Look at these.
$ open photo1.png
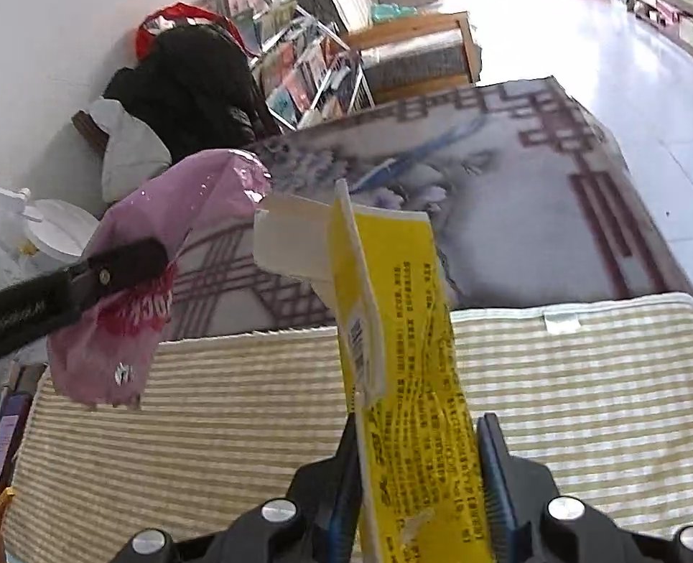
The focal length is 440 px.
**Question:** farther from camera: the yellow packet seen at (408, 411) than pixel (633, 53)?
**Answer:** no

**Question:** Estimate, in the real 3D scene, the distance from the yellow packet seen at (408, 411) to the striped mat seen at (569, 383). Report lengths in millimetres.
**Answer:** approx. 208 millimeters

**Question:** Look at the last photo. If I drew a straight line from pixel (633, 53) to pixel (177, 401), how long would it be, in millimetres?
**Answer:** approx. 3068 millimeters

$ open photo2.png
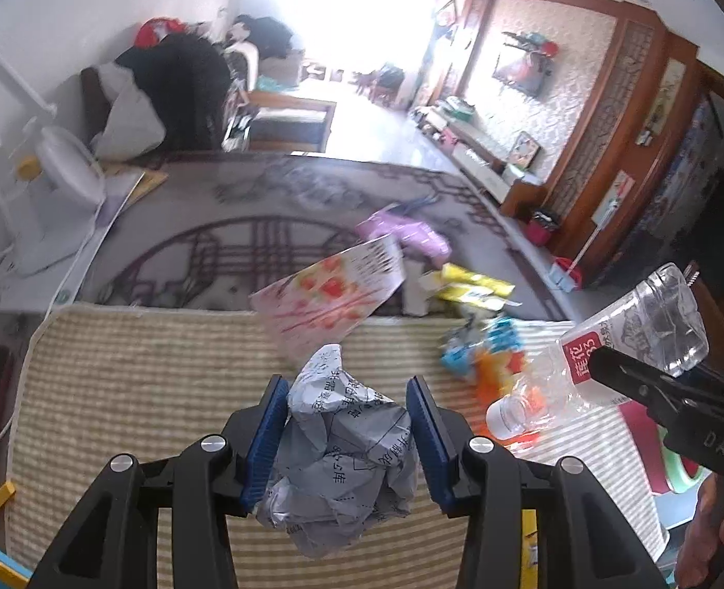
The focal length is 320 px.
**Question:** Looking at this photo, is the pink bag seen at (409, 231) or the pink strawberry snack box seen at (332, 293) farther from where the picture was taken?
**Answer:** the pink bag

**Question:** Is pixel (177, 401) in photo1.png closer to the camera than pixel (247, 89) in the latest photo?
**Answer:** yes

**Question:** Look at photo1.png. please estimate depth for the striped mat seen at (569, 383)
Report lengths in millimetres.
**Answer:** approx. 257 millimeters

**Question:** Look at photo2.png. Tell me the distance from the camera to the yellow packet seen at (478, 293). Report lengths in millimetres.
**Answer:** approx. 362 millimeters

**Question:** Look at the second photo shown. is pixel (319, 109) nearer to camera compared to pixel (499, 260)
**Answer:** no

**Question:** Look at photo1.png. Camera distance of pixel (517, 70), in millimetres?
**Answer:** approx. 2325 millimeters

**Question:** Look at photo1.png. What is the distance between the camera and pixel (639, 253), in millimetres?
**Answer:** approx. 304 millimeters

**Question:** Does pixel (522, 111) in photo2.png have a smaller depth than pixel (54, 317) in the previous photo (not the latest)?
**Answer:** no

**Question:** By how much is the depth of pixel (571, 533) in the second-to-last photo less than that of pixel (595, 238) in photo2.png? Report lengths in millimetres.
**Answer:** 1809 millimeters

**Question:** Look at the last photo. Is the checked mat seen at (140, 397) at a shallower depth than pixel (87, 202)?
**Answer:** yes

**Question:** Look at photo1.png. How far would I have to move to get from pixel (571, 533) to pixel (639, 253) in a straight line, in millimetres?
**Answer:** approx. 323 millimeters

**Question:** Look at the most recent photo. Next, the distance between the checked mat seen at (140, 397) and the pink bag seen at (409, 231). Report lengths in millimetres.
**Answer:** approx. 357 millimeters

